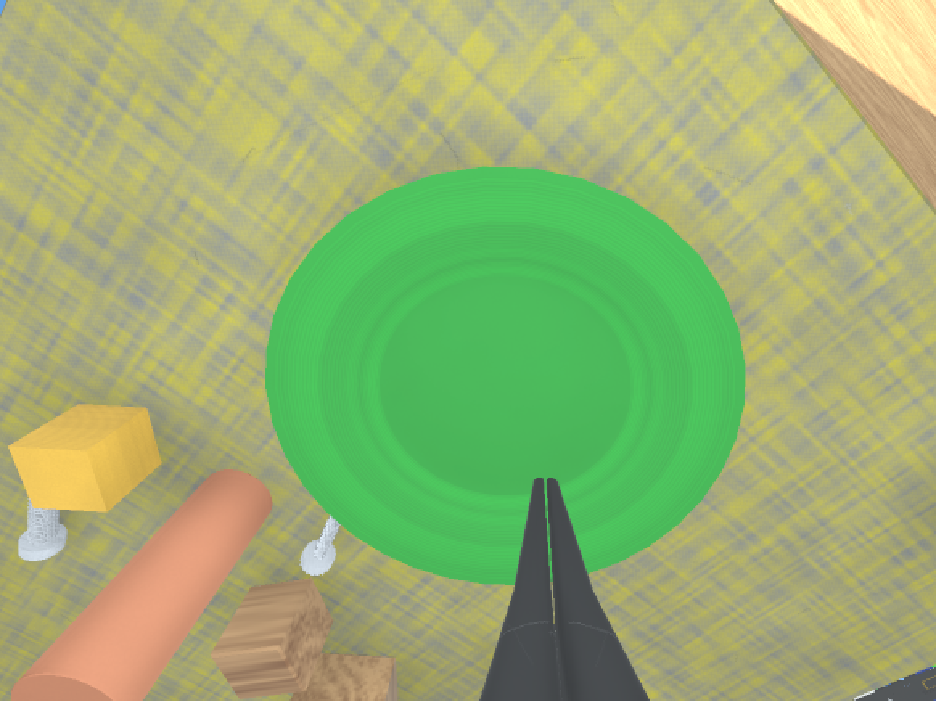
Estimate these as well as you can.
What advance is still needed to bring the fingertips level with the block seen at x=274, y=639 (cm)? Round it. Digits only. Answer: 4
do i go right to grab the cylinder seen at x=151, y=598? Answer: no
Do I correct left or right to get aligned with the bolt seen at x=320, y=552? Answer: left
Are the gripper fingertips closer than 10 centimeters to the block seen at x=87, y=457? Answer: no
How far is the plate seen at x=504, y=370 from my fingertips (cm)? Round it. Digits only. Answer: 7
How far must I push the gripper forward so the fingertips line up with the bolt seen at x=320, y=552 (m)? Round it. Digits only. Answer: 0.06
